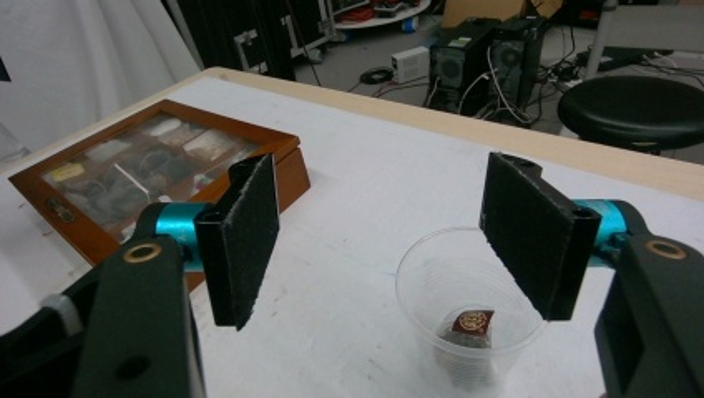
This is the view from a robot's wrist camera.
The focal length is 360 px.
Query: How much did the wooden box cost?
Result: Can't tell from the photo.
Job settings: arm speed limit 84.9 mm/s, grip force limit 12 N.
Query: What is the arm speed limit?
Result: 84.9 mm/s
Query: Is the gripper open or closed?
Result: The gripper is open.
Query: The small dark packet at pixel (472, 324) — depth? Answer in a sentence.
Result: The camera sees the small dark packet at pixel (472, 324) at a depth of 8.1 in.
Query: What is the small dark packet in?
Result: Cup
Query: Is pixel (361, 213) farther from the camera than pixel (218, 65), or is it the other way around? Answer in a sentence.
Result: Of the two, pixel (361, 213) and pixel (218, 65), the farther is pixel (218, 65).
